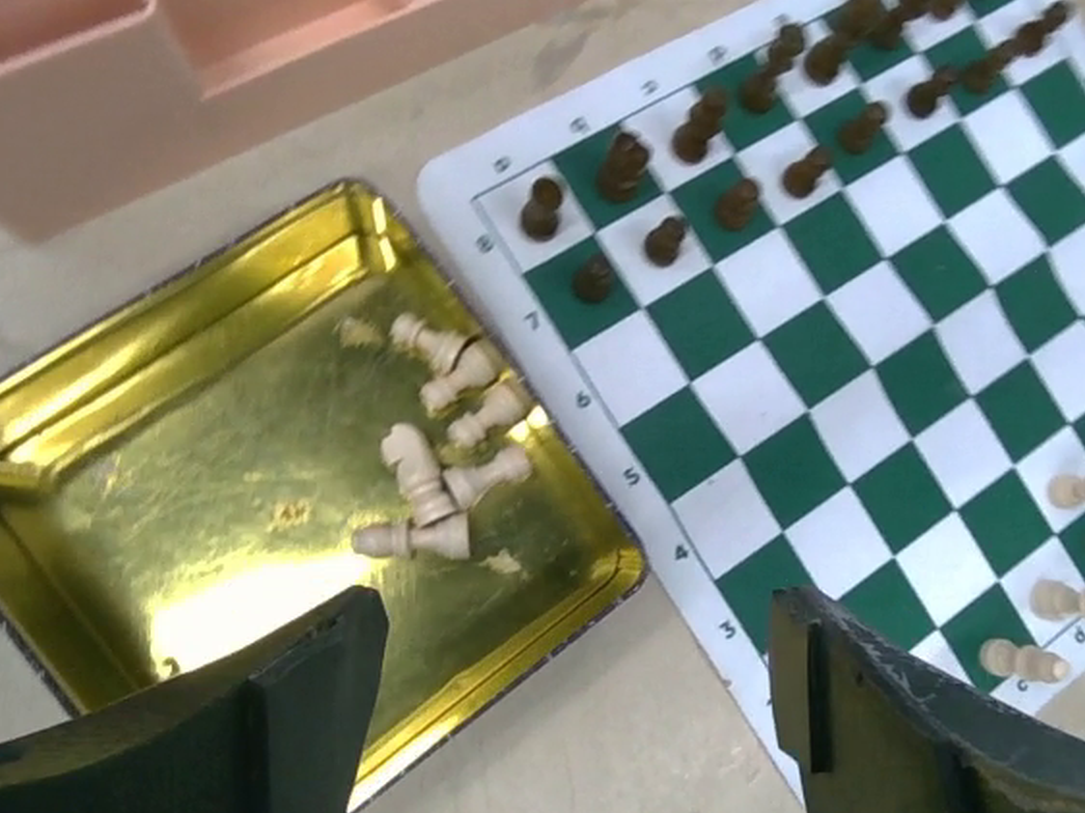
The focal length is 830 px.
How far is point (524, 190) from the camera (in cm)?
34.1
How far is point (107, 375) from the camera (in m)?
0.285
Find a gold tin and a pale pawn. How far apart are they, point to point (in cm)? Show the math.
Gold tin: pixel (143, 489), depth ≈ 29.8 cm
Pale pawn: pixel (506, 402), depth ≈ 31.1 cm
Offset across the image ≈ 13.4 cm
Depth offset = 31.1 − 29.8 = 1.3 cm
Distance = √(offset across the image² + depth offset²) = √(13.4² + 1.3²) = 13.5 cm
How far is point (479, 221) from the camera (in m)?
0.335
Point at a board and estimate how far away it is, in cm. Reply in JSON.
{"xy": [825, 392], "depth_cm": 35.7}
